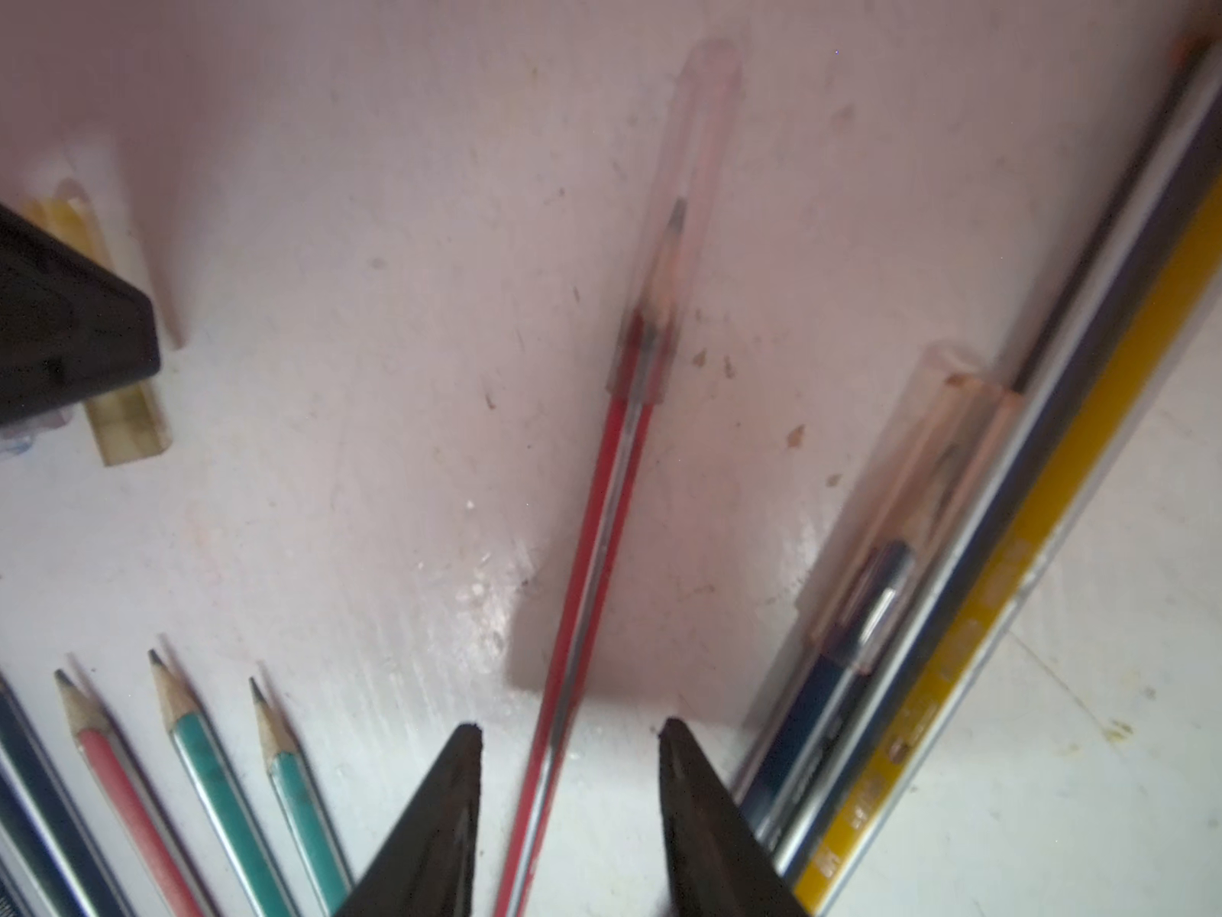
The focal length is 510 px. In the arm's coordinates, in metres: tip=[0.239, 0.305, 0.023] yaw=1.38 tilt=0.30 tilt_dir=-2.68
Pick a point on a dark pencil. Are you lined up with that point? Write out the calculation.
Dark pencil: at (809, 715)
Spot straight below the gripper: (590, 700)
Error right in the image ≈ 0.043 m
Error up in the image ≈ 0.006 m, after correcting for the viewing angle (in raw pixels, the point is below the landing spot)
Image right, in the arm's axes = (cos(yaw), sin(yaw)) = (cos(1.38), sin(1.38)) = (0.190, 0.982)
Image up, in the arm's axes = (-sin(yaw), cos(yaw)) = (-0.982, 0.190)
Move = error right × image right + error up × image up = 0.043 × (0.190, 0.982) + 0.006 × (-0.982, 0.190) = (0.002, 0.043) m
Goal = tip + move = (0.239, 0.305) + (0.002, 0.043) = (0.241, 0.348) m
Length of the move = √(0.002² + 0.043²) = 0.043 m
Lined up (within 0.02 m)? 0.043 ≥ 0.02, so no
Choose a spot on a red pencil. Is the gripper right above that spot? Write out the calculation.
Red pencil: at (584, 571)
Spot straight below the gripper: (590, 700)
Error right in the image ≈ -0.001 m
Error up in the image ≈ 0.028 m
Image right, in the arm's axes = (cos(yaw), sin(yaw)) = (cos(1.38), sin(1.38)) = (0.190, 0.982)
Image up, in the arm's axes = (-sin(yaw), cos(yaw)) = (-0.982, 0.190)
Move = error right × image right + error up × image up = -0.001 × (0.190, 0.982) + 0.028 × (-0.982, 0.190) = (-0.028, 0.004) m
Goal = tip + move = (0.239, 0.305) + (-0.028, 0.004) = (0.211, 0.309) m
Length of the move = √((-0.028)² + 0.004²) = 0.028 m
Lined up (within 0.02 m)? 0.028 ≥ 0.02, so no
